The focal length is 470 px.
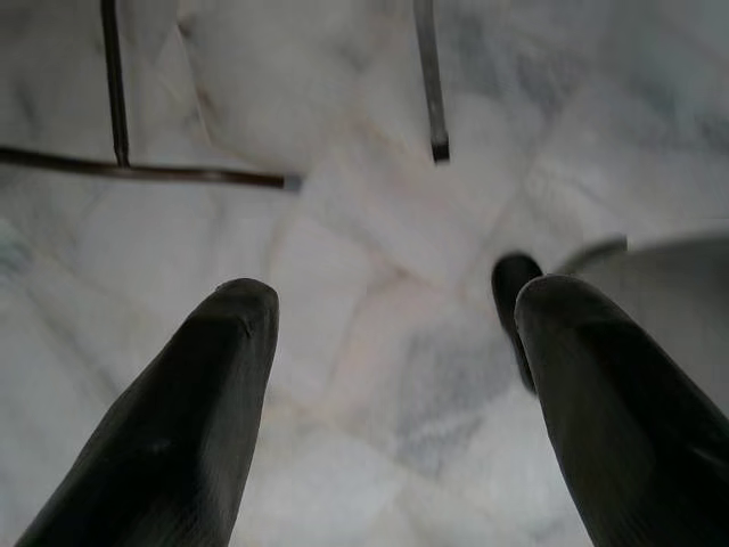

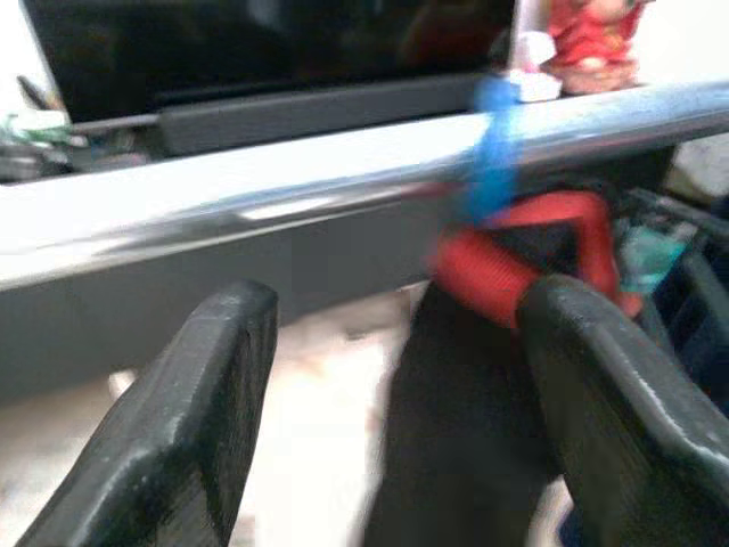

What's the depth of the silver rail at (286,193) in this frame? 0.123 metres.
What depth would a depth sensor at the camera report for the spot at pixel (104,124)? 0.898 metres.
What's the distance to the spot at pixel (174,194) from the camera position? 0.112 metres.
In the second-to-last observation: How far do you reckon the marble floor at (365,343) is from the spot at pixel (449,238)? 0.190 metres.
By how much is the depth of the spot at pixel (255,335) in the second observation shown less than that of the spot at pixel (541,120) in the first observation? 0.537 metres.
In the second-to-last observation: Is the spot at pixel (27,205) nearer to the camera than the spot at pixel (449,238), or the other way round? The spot at pixel (449,238).
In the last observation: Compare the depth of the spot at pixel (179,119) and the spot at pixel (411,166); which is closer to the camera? The spot at pixel (411,166).
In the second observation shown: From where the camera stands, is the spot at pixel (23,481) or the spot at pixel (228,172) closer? The spot at pixel (228,172).
